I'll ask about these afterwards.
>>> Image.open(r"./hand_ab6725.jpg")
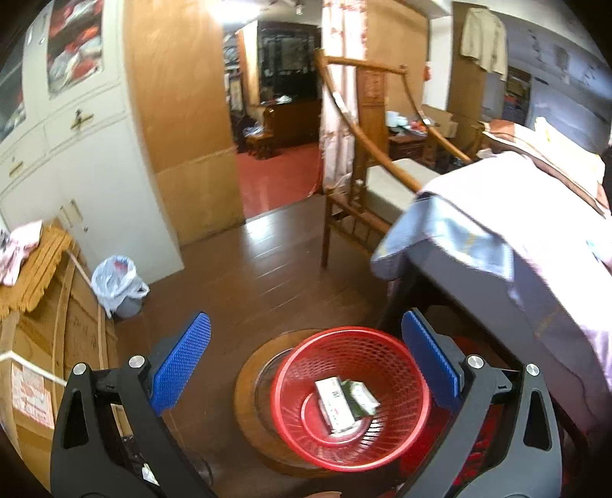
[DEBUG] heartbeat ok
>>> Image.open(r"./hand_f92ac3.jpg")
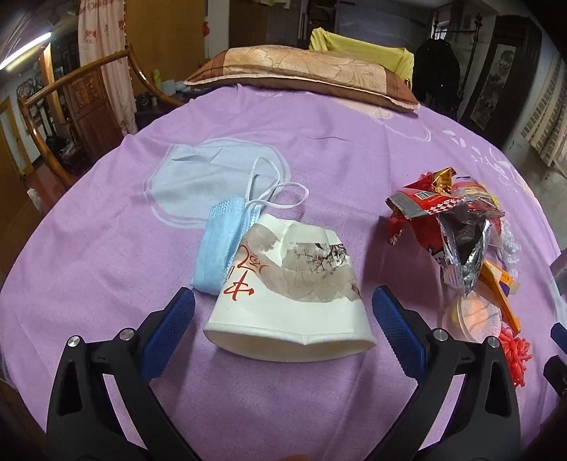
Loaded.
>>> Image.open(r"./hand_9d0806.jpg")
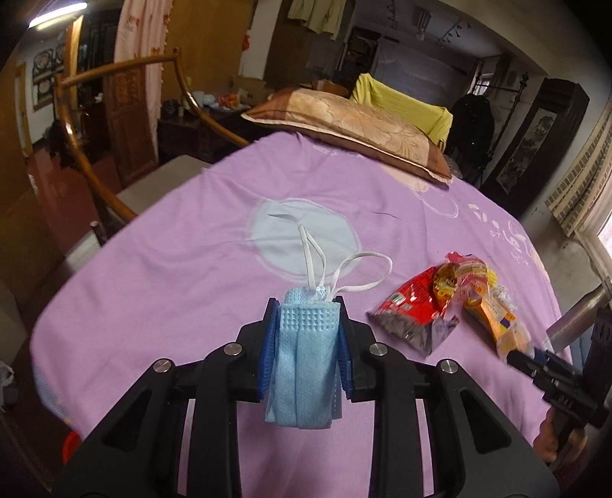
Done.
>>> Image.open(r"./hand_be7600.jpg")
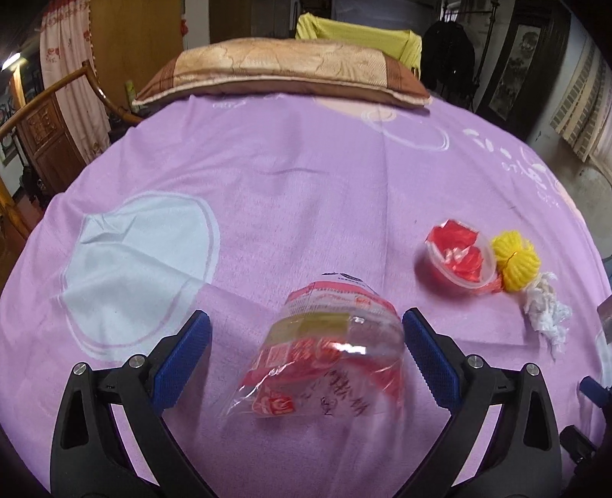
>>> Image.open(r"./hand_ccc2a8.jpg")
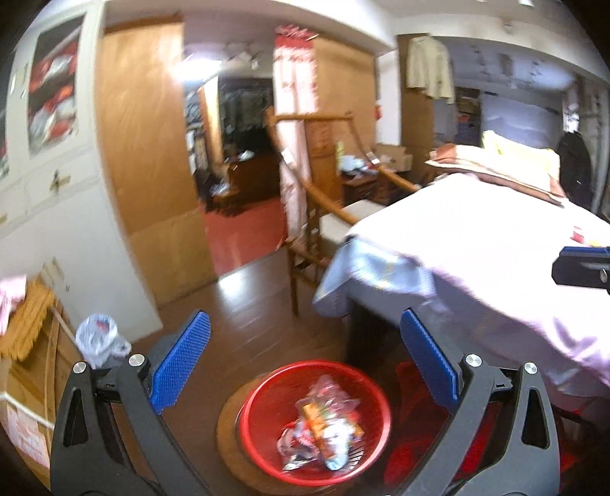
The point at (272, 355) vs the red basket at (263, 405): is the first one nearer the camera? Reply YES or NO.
NO.
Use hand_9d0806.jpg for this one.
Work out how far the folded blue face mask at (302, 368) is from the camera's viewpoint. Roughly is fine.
Approx. 9 centimeters.
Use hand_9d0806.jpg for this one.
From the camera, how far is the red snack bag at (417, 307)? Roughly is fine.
Approx. 22 centimeters.
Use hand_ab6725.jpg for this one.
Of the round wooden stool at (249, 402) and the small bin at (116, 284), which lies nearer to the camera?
The round wooden stool.
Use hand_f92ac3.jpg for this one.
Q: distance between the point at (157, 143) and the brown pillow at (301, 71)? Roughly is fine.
Approx. 37 centimeters.
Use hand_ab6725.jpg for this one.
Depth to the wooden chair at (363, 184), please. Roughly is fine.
Approx. 76 centimeters.
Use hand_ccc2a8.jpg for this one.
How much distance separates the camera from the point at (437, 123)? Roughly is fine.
Approx. 208 centimeters.
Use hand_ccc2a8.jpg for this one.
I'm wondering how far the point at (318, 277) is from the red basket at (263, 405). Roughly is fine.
Approx. 68 centimeters.
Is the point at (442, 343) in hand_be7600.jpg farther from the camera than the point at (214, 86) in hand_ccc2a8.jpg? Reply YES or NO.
NO.
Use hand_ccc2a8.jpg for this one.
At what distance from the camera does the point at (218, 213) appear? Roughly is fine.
Approx. 303 centimeters.
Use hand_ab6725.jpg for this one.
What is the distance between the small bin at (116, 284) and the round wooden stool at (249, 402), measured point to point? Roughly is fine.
Approx. 89 centimeters.
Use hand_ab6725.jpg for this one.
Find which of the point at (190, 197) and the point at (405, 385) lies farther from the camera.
The point at (190, 197).
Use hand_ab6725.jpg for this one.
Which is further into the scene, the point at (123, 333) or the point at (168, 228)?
The point at (168, 228).
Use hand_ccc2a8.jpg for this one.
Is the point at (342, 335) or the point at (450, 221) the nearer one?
The point at (450, 221).
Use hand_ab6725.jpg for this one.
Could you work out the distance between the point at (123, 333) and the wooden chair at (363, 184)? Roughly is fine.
Approx. 124 centimeters.
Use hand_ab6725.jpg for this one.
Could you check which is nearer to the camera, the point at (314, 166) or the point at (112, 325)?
The point at (112, 325).
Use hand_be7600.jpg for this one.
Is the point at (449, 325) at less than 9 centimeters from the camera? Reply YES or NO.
NO.
